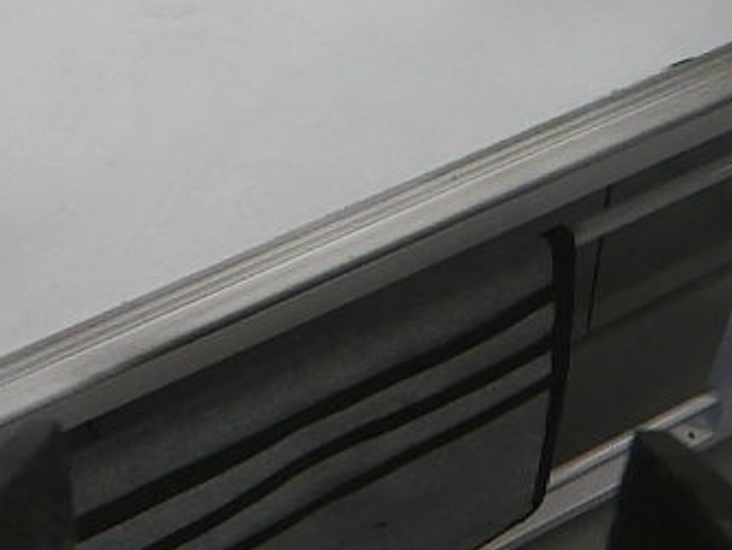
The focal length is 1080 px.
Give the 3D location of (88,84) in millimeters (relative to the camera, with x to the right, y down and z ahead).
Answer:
(-79, -54, 304)

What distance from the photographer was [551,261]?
47.7 cm

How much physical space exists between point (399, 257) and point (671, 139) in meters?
0.114

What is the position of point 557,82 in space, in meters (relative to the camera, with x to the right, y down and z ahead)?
(0.064, -0.065, 0.359)

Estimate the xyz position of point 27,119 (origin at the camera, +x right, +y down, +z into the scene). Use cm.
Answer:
(-9.6, -4.4, 30.1)

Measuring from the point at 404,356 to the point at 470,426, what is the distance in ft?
0.297

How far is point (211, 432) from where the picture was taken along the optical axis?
1.477 feet

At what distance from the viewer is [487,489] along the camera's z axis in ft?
2.029

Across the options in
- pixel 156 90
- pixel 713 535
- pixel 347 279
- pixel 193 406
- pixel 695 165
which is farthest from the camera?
pixel 695 165

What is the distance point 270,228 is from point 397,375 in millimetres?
159

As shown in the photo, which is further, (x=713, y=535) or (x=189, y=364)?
(x=189, y=364)

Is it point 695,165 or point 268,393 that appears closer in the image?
point 268,393

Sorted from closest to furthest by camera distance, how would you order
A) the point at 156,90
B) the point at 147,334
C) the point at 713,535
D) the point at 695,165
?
the point at 713,535, the point at 156,90, the point at 147,334, the point at 695,165

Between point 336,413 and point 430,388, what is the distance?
49mm

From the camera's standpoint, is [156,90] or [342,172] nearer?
[156,90]

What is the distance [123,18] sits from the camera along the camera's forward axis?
301 mm

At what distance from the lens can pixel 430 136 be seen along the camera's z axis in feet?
1.145

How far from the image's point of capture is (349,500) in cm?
54.2

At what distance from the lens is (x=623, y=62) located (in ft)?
1.199

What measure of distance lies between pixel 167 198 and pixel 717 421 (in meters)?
0.520

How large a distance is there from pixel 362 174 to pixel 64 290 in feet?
0.324

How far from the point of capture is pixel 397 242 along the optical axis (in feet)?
1.159

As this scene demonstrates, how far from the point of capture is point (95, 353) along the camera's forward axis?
1.086 feet
